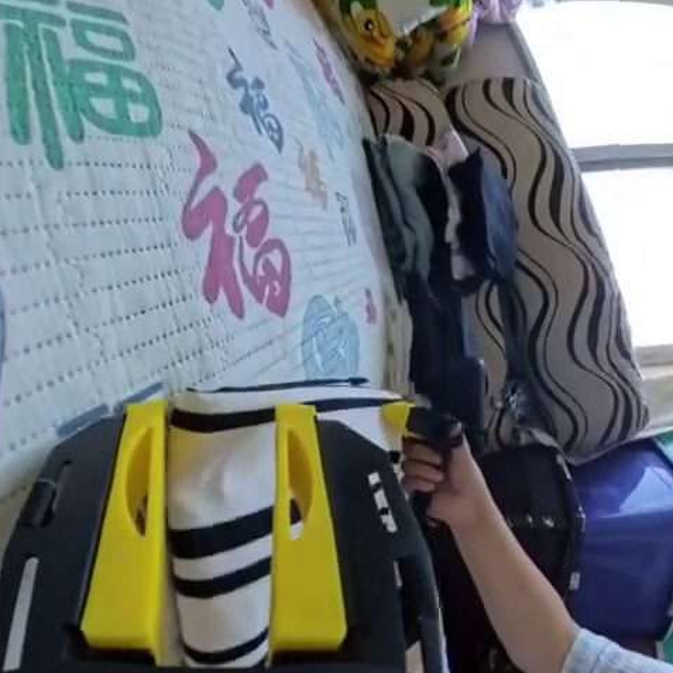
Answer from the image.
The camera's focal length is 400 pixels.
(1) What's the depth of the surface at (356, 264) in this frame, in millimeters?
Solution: 528 mm
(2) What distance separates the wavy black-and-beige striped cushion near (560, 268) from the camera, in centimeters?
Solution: 109 cm
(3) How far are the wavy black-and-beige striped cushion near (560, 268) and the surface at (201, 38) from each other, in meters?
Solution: 1.12 m
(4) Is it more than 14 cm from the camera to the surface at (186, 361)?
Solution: yes
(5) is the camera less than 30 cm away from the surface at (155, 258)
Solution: yes
